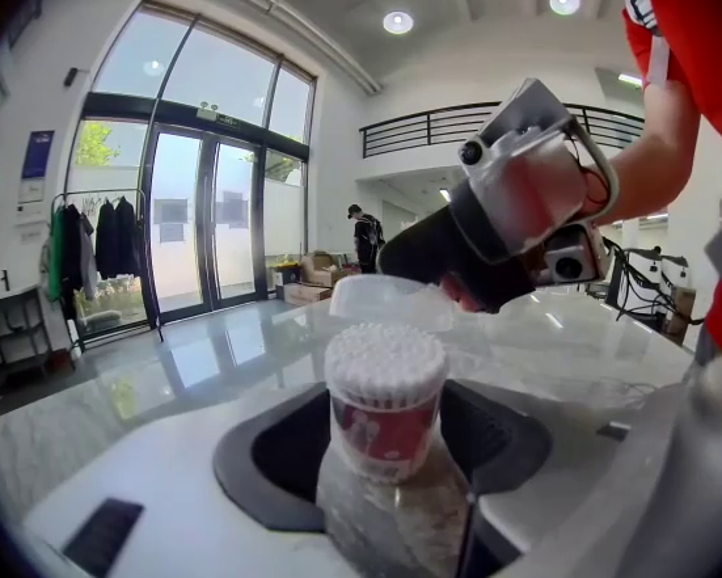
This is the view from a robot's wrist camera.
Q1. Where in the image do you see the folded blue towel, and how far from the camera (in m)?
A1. I can't see the folded blue towel here.

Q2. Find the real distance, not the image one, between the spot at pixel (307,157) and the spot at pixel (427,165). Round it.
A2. 2.1 m.

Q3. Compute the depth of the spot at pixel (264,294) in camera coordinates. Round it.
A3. 2.8 m.

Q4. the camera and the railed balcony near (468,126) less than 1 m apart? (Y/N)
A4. N.

